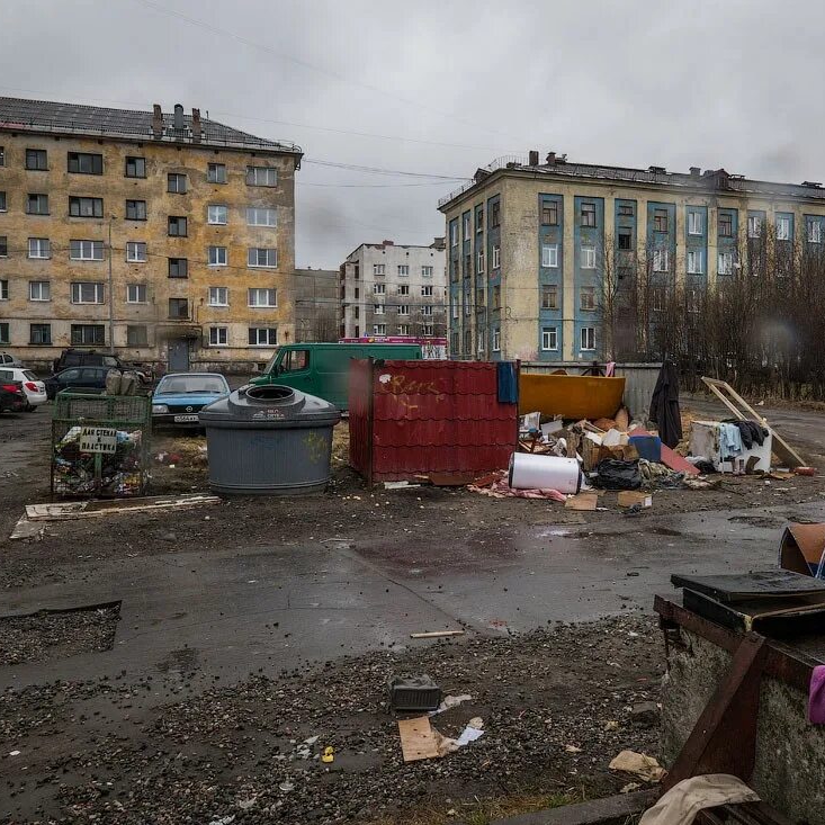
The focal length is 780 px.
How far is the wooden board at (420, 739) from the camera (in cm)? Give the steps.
Opposite edges: (416, 717), (423, 760)
True span ≈ 21.3 cm
Span in the image = √((423 - 416)² + (760 - 717)²) = 44 px
Distance = focal length × true span / span in the image = 780 × 21.3 / 44 = 377.6 cm
